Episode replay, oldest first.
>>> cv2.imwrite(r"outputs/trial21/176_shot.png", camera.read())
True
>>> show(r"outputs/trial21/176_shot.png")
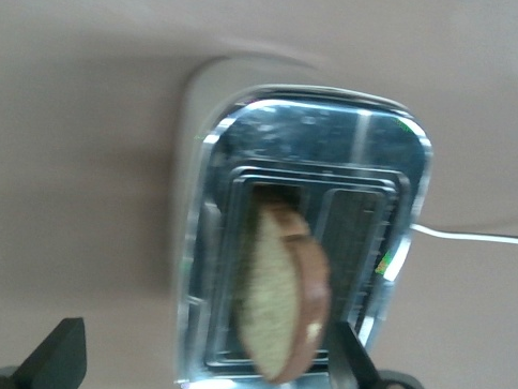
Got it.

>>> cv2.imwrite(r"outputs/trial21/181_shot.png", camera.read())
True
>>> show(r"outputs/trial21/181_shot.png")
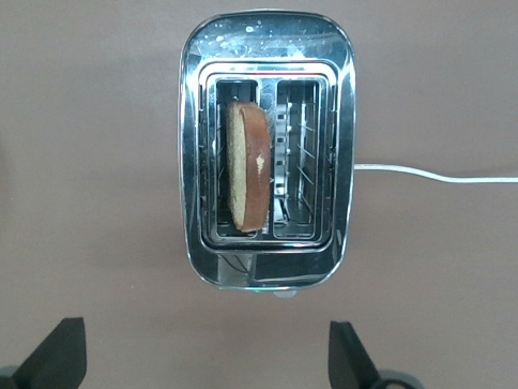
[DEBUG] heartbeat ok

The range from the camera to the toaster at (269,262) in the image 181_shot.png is 38 centimeters.
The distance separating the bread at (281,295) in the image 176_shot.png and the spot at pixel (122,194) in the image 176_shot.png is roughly 24 centimeters.
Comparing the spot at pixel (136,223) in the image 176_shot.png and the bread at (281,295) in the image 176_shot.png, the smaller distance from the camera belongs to the bread at (281,295) in the image 176_shot.png.
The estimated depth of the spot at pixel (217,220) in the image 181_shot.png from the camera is 38 centimeters.
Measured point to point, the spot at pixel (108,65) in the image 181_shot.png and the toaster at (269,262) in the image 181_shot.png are 33 centimeters apart.
